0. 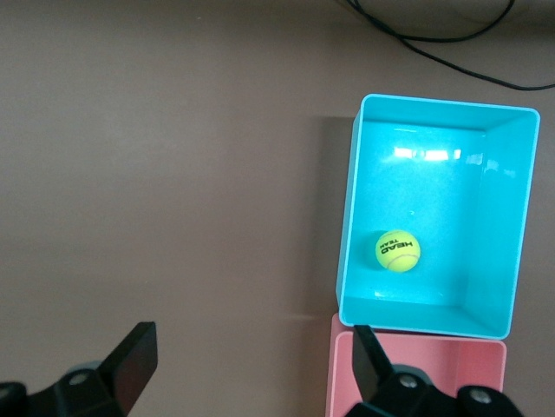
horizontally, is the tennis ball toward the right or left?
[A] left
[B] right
B

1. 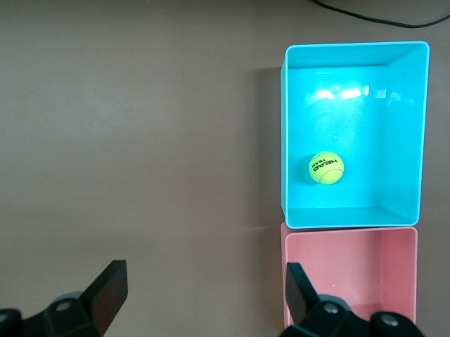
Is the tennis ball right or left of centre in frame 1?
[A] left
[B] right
B

